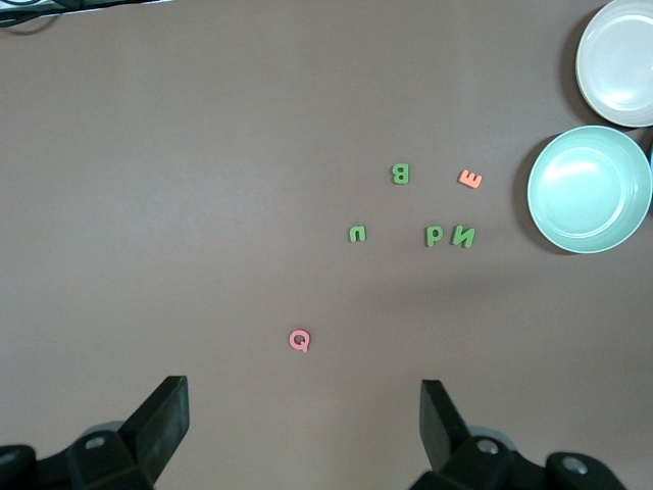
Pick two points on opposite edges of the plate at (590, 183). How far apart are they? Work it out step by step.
True span ≈ 19.8 cm
Edge pixels: (590, 126), (590, 252)
Span in the image = 252 − 126 = 126 px
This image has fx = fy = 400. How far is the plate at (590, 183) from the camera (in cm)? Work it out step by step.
Distance = focal length × true span / span in the image = 400 × 19.8 / 126 = 62.9 cm
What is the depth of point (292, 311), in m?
0.651
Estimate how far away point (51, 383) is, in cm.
65.5
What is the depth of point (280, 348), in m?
0.656
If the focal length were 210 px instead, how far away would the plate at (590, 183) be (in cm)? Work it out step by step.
Distance = focal length × true span / span in the image = 210 × 19.8 / 126 = 33.0 cm
